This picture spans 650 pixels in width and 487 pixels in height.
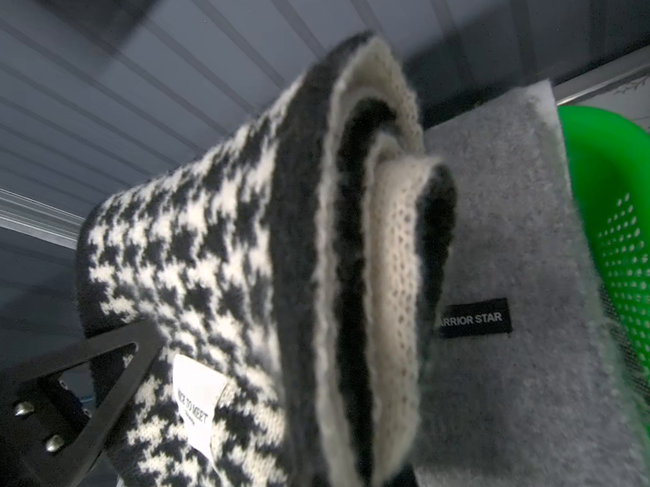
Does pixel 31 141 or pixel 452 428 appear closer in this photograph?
pixel 452 428

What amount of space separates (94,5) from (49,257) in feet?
1.589

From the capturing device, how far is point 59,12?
289 millimetres

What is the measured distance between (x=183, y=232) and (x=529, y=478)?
0.183m

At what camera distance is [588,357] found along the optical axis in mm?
136

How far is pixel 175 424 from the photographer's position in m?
0.180

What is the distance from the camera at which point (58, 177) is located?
51.2 centimetres

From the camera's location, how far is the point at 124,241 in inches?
6.66

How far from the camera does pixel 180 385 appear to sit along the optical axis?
0.177 m

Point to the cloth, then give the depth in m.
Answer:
(522, 259), 0.158 m

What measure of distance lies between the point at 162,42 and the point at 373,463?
1.183ft

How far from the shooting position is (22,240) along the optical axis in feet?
1.890

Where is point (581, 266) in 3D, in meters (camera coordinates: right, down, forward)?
(0.127, 0.011, 0.142)

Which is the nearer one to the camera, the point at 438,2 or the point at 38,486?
the point at 38,486

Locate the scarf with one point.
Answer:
(209,259)

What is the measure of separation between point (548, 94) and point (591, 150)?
4.4cm

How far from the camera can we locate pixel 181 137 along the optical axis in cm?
41.5

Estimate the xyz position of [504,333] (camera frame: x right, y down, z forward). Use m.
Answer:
(0.099, 0.046, 0.162)

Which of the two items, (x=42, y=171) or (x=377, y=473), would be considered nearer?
(x=377, y=473)
